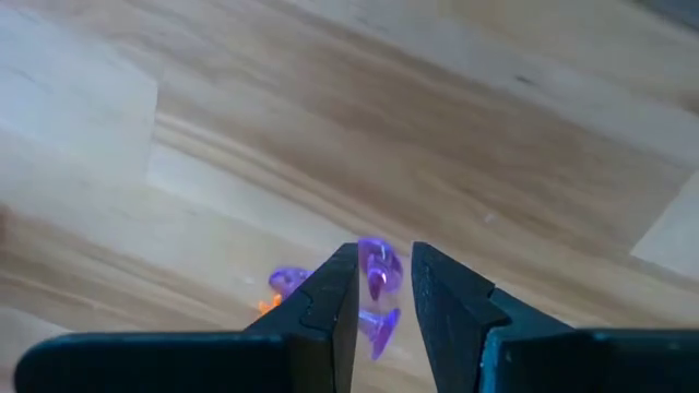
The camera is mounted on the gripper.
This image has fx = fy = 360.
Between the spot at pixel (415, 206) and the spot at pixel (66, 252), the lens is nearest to the spot at pixel (415, 206).
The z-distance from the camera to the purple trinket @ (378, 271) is 13.5 centimeters.
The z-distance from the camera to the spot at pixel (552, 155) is 11.3 centimeters.
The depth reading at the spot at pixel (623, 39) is 9.9 centimeters.
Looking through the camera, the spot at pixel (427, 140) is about 11.6 centimeters away.
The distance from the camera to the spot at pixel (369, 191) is 12.4 centimeters.
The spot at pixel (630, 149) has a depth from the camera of 10.9 centimeters.
